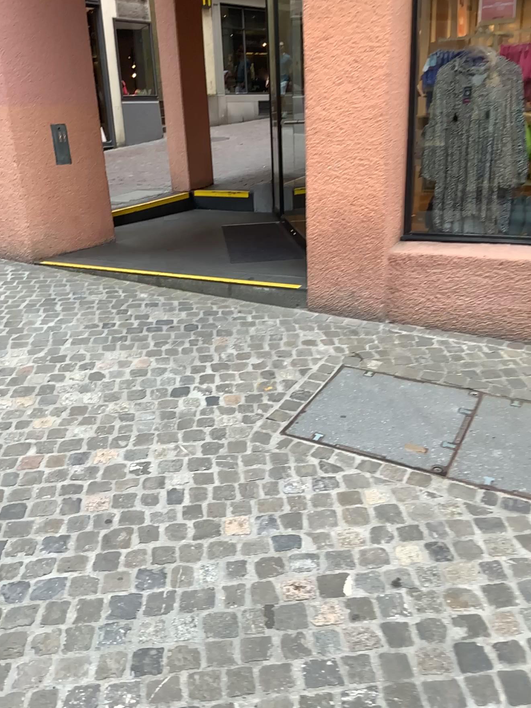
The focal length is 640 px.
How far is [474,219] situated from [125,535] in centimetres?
282

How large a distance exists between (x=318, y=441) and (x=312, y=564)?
712 mm

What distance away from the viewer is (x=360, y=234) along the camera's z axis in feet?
12.2

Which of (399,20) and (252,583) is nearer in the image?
(252,583)

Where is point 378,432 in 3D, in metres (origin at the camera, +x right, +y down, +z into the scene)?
(0.48, 0.34, 2.74)

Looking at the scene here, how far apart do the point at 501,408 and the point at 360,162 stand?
1.61 metres

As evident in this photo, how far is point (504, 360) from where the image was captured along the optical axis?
3311mm

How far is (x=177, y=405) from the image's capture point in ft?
9.90

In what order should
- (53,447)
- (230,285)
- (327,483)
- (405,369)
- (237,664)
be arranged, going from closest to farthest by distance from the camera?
1. (237,664)
2. (327,483)
3. (53,447)
4. (405,369)
5. (230,285)

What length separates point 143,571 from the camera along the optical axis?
207 cm

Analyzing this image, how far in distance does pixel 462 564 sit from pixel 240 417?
121cm

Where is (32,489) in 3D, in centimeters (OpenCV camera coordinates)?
(-89, 52, 245)

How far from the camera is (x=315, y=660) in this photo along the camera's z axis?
1.72 metres

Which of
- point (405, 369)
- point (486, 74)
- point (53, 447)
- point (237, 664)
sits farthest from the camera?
point (486, 74)

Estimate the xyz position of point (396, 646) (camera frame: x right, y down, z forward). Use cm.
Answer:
(36, 81, 176)

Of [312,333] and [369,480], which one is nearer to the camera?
[369,480]

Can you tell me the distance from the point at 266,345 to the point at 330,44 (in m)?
1.65

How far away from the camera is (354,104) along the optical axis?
351 cm

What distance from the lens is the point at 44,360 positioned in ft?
11.5

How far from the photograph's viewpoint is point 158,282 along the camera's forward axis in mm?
4564

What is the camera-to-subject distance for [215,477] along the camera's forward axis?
98.7 inches

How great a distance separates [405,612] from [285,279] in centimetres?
279

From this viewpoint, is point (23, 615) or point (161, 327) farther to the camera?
point (161, 327)
